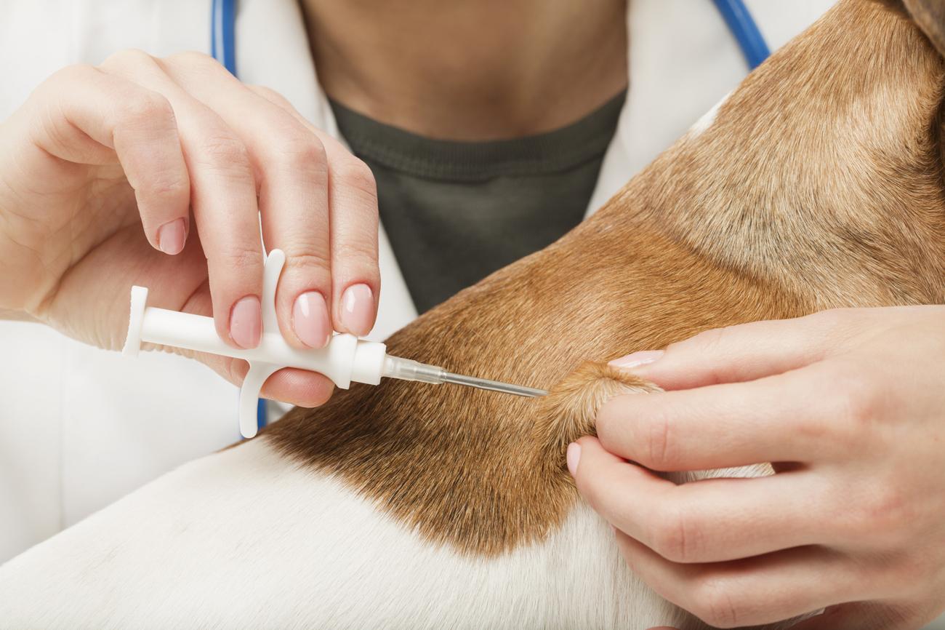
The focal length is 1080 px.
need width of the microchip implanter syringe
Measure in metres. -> 0.055 m
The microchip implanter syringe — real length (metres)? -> 0.123 m
